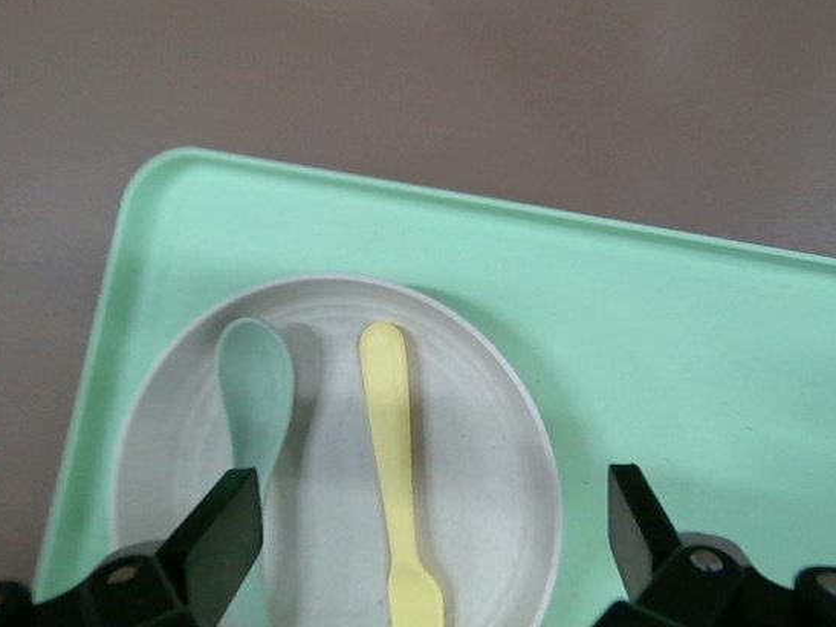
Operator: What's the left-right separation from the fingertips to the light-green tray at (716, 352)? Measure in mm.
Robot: 118 mm to the right
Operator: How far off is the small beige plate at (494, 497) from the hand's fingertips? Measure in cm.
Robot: approximately 11.1 cm
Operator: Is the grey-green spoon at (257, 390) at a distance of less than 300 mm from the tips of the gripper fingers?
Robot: yes
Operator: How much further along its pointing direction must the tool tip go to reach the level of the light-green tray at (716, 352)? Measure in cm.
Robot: approximately 9.5 cm
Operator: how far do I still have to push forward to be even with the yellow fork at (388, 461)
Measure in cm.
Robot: approximately 9.4 cm
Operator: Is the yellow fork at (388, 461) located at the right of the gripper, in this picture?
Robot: no
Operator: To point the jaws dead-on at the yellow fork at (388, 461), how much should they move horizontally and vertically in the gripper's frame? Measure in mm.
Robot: 26 mm to the left; 39 mm down
